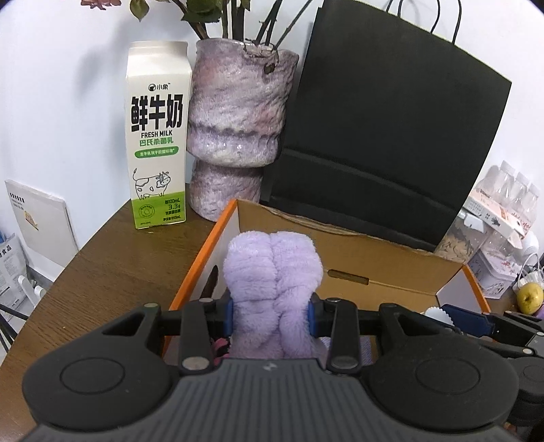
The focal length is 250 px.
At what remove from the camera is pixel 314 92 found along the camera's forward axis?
24.7 centimetres

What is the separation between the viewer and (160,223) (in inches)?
12.57

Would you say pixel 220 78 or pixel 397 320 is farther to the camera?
pixel 220 78

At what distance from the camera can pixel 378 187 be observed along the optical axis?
0.291 m

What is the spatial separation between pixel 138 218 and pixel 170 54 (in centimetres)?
20.6

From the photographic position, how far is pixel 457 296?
10.63 inches

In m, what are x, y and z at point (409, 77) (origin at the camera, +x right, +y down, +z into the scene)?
(0.152, -0.164, 0.212)

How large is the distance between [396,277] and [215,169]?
27.9cm

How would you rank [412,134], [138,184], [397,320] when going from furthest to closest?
[138,184] > [412,134] > [397,320]

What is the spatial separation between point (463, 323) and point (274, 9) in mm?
334

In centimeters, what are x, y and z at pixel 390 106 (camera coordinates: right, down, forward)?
(13.3, -13.3, 23.6)

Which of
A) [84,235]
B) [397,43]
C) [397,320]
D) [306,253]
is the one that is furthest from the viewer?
[84,235]

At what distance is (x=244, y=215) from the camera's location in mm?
289

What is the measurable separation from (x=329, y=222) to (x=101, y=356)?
0.997 ft

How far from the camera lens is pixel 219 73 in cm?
22.8

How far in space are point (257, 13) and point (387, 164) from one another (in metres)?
0.288

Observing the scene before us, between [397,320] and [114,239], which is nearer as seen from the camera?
[397,320]

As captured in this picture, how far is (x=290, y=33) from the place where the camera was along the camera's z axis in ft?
0.933

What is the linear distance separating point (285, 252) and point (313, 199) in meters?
0.189

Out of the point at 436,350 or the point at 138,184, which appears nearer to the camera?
the point at 436,350

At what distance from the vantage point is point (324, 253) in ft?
1.001

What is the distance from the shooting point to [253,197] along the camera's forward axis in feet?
1.148

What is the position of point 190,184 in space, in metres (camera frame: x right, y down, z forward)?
(-0.118, -0.062, 0.356)
